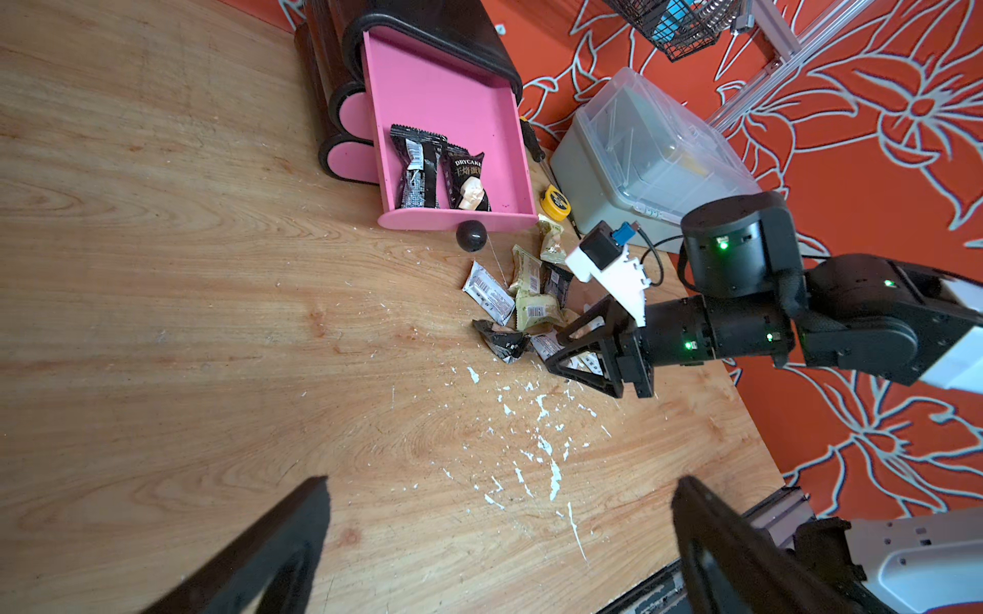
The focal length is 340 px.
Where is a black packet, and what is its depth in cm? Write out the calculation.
Pixel: (421, 146)
Edges: (417, 206), (418, 128)
Size in the image = √((418 - 417)² + (206 - 128)²) = 78 px
Real size ≈ 7.3 cm
Distance from the camera = focal length × real size / size in the image = 340 × 7.3 / 78 = 31.8 cm
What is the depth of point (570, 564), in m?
0.334
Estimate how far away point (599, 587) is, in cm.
34.0
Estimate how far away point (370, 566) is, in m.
0.251
